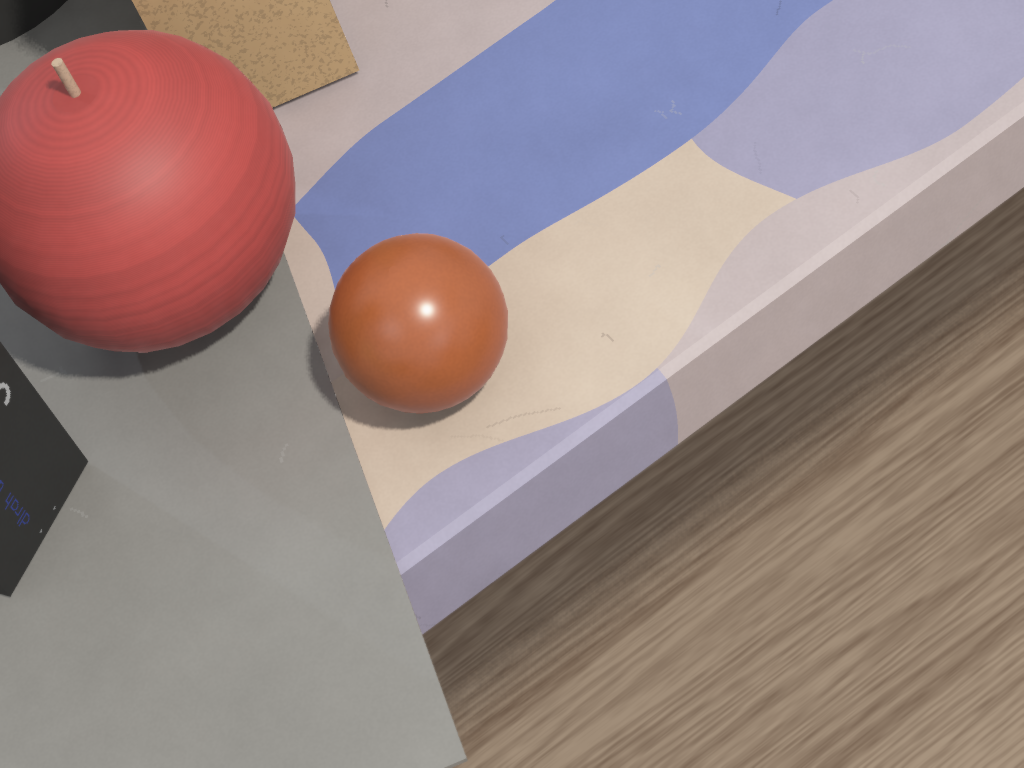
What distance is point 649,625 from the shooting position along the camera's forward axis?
1.205m

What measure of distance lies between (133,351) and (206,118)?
0.061m

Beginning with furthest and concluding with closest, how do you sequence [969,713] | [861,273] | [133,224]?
[969,713]
[861,273]
[133,224]

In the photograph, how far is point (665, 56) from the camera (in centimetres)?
54.5

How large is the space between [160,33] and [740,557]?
0.760m

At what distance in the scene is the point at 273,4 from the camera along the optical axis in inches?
21.23

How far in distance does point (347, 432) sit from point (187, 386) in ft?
0.146

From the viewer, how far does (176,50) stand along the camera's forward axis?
49.5 centimetres

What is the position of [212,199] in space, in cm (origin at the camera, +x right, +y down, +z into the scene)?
(-6.5, -4.0, 48.3)

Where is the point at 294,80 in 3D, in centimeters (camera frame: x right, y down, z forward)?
(-5.5, -7.7, 56.0)

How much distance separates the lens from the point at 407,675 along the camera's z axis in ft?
1.519

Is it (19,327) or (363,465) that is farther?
(19,327)

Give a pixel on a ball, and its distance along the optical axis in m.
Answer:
[418,323], 0.471 m

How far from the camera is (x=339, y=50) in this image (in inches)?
21.94

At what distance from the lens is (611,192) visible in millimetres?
525

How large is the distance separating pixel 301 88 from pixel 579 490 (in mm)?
136

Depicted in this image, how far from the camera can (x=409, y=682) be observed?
1.515ft

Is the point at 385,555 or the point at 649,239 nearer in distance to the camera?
the point at 385,555
